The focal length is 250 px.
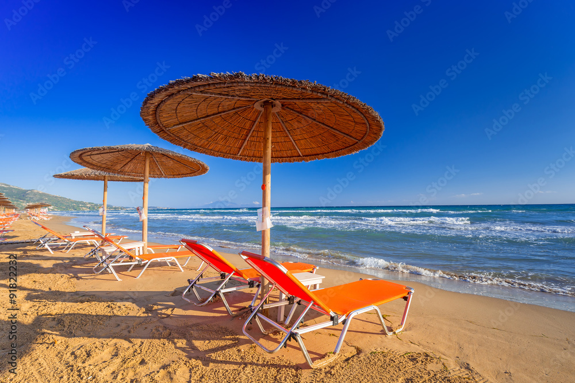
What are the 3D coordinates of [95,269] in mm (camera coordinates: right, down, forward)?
(-4302, 1754, 5551)

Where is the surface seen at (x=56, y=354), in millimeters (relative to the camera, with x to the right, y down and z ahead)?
(-2132, 1499, 2279)

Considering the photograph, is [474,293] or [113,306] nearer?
[113,306]

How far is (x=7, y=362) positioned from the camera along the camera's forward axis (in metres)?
2.14

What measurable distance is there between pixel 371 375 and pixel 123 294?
3.84 metres

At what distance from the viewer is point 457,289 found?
189 inches

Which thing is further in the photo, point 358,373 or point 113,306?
point 113,306

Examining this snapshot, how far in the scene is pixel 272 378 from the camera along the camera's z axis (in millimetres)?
2061

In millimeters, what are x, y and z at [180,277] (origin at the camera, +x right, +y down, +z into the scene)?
(-2199, 1778, 5102)

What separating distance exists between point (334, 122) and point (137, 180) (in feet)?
30.3

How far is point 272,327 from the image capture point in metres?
2.95

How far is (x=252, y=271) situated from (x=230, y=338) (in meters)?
1.37

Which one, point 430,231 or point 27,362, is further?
point 430,231

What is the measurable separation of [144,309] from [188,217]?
32014 millimetres

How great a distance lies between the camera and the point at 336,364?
88.4 inches

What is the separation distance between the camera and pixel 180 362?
2.21 m

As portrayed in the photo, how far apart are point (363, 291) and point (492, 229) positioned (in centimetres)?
1626

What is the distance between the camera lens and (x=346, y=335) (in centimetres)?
278

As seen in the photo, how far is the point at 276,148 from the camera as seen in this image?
4.36 meters

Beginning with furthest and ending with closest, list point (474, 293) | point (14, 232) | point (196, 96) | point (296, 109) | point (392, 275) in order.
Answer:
point (14, 232)
point (392, 275)
point (474, 293)
point (296, 109)
point (196, 96)

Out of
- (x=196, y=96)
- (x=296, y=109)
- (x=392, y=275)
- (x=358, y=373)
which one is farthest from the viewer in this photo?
(x=392, y=275)

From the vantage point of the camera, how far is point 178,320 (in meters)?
3.05

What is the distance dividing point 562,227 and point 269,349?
67.8ft
